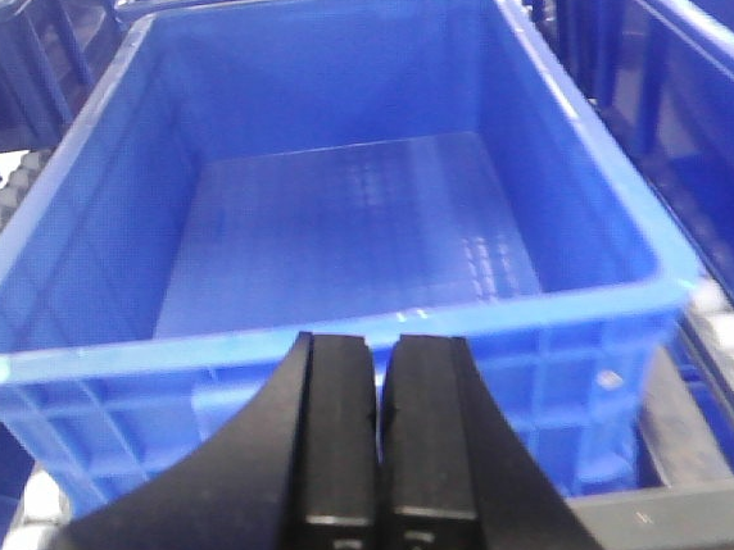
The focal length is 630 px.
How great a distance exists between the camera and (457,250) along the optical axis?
1.709 feet

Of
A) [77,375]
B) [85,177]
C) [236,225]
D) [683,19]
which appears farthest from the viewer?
[236,225]

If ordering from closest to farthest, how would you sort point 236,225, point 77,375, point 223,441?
1. point 223,441
2. point 77,375
3. point 236,225

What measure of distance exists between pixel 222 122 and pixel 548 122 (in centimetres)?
35.4

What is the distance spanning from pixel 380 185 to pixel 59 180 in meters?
0.302

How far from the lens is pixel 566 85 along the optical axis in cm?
39.0

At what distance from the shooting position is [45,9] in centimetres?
73.8

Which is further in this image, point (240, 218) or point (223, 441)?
point (240, 218)

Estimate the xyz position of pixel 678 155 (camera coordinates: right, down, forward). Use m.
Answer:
(0.247, -0.095, 0.505)

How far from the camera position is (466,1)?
1.852ft

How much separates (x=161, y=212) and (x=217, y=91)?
156 mm

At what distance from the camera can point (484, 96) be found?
592mm

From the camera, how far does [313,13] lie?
57.4 cm

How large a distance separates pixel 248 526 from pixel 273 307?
17.07 inches

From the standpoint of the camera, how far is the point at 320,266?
0.528 m

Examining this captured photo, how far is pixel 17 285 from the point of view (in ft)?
1.050

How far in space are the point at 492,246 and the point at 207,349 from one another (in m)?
0.313

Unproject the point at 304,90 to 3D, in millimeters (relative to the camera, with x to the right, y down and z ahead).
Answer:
(-62, -183, 618)

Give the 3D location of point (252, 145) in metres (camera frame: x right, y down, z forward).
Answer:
(-0.120, -0.135, 0.653)

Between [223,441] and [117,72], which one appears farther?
[117,72]

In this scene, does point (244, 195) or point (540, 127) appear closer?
point (540, 127)

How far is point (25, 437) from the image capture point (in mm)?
301

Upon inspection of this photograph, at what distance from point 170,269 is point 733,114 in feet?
1.424
